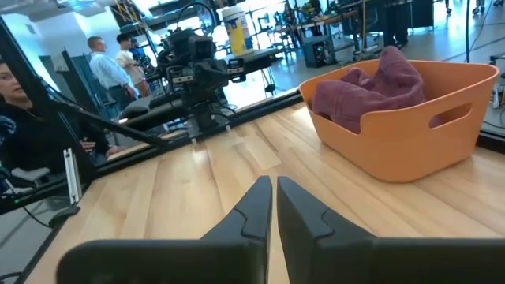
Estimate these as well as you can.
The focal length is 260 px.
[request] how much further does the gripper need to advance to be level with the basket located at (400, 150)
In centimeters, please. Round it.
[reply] 21 cm along the approach axis.
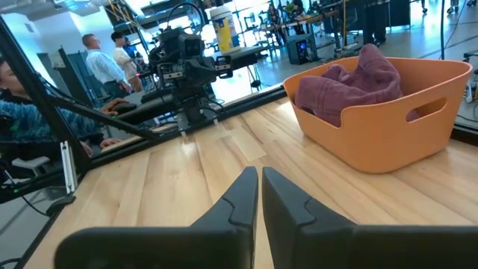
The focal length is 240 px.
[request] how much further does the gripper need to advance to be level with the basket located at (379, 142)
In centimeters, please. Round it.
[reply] 22 cm along the approach axis.
